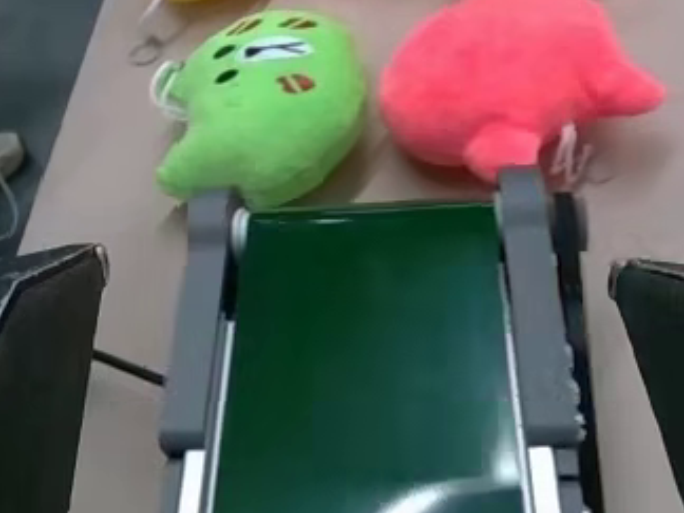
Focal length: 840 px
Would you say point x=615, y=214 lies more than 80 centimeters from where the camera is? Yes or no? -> No
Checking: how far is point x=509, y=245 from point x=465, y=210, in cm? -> 2.0 centimeters
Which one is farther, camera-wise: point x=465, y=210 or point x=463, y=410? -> Point x=465, y=210
